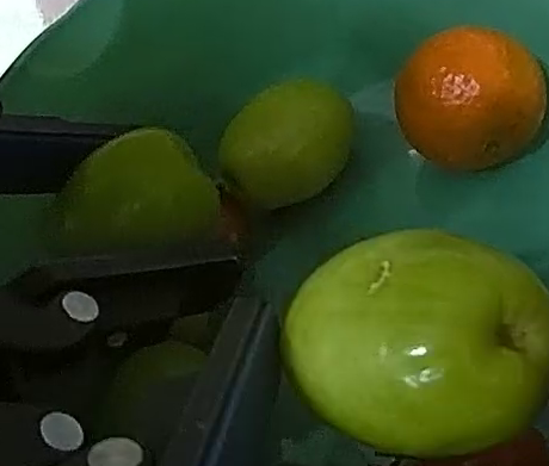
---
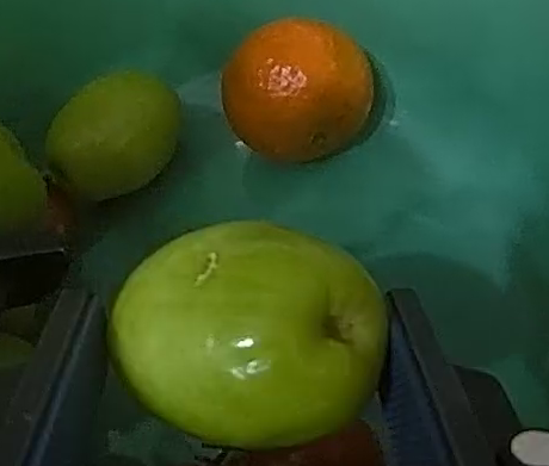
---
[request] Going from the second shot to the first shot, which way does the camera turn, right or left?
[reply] left
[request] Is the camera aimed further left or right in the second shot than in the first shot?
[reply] right
